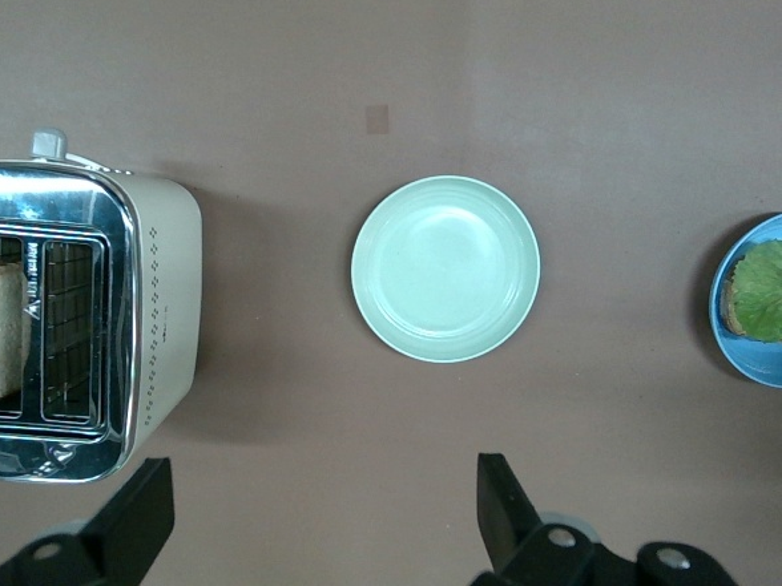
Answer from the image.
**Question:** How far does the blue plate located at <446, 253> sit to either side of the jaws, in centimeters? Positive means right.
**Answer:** +10.2

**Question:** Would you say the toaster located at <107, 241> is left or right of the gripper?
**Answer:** left

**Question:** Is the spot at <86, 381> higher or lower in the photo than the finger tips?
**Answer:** higher

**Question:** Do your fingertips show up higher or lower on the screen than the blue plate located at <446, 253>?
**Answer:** lower

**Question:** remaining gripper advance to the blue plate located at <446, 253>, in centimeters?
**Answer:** 40.0

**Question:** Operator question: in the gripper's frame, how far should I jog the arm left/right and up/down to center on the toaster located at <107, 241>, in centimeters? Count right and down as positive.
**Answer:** [-17.6, -6.7]

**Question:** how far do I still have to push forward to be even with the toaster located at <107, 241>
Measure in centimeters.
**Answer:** 21.9

